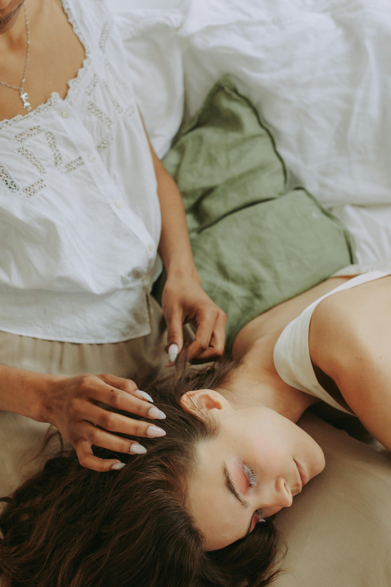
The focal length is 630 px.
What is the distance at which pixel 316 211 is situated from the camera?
1.50m

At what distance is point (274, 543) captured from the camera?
1.04m

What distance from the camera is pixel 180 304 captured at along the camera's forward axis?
1286 millimetres

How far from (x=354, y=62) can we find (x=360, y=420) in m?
0.88

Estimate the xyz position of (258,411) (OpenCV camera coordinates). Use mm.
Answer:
(109, 203, 1077)

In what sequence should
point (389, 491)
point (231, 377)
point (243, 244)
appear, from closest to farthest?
point (389, 491) → point (231, 377) → point (243, 244)

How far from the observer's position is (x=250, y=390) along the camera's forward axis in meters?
1.16

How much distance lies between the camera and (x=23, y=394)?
108 cm

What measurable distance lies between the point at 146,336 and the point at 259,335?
0.26m

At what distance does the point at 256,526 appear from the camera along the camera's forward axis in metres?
1.05

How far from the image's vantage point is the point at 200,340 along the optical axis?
1216mm

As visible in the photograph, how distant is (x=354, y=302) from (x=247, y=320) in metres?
0.30

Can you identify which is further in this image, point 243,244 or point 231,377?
point 243,244

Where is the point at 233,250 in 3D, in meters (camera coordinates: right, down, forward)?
(0.09, -0.10, 1.43)

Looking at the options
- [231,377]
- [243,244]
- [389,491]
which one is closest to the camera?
[389,491]

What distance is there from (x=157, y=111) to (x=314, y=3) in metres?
0.47

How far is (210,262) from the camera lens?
1432mm

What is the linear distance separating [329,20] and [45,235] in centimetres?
90

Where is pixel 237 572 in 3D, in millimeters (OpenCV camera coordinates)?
(69, 459, 1027)

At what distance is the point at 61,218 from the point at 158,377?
0.35 meters

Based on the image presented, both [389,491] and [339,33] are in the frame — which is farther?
[339,33]

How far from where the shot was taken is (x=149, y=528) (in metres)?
0.94

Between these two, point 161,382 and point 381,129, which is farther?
point 381,129
